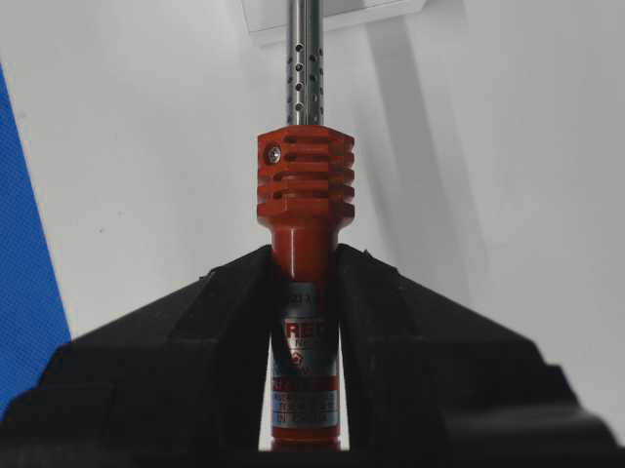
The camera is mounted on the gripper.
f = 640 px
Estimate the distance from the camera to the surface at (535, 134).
About 20.4 cm
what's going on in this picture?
a black gripper is around a red-handled soldering iron with a perforated metal barrel, over a plain pale surface with a strip of blue at the left.
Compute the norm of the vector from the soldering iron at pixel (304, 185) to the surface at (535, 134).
About 9.4 cm
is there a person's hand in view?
no, there's no hand in view.
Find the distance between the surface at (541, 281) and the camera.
About 20.8 cm
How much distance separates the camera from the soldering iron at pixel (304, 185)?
About 15.0 cm
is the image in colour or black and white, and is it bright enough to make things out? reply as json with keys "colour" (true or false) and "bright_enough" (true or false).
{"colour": true, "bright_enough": true}
